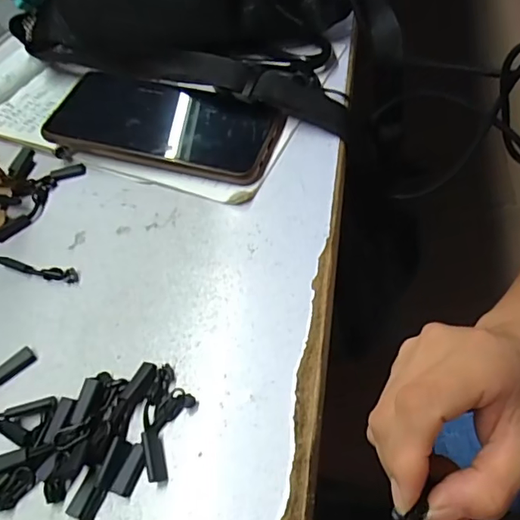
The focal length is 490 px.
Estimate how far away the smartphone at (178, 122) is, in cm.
36.1
